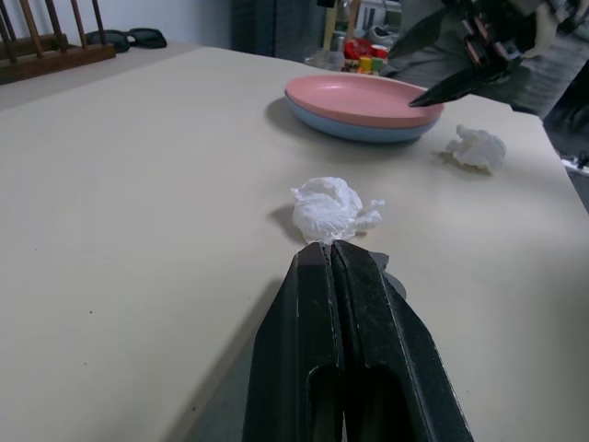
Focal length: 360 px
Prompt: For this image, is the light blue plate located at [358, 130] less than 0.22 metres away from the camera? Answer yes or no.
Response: No.

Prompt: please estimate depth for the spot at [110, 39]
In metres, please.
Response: I'd estimate 0.63 metres.

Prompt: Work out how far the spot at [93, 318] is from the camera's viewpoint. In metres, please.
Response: Around 0.19 metres.

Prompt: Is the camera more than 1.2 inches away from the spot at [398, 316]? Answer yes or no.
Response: Yes.

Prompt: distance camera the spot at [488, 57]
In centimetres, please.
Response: Approximately 30 centimetres.

